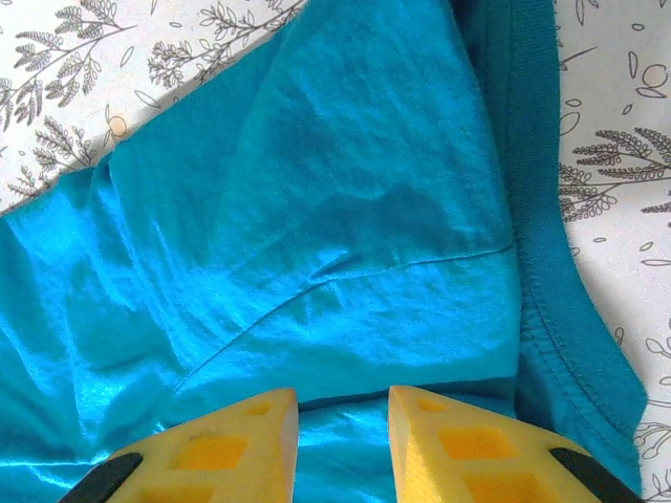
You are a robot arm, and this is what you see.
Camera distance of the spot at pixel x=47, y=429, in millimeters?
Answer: 257 mm
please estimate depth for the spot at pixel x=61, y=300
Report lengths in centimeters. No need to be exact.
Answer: 22 cm
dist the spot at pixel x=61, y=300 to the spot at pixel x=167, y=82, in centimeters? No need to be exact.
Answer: 14 cm
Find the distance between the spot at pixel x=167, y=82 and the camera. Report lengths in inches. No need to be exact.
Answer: 6 in
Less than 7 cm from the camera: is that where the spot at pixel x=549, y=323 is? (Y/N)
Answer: N
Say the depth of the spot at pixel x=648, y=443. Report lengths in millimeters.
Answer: 139 mm
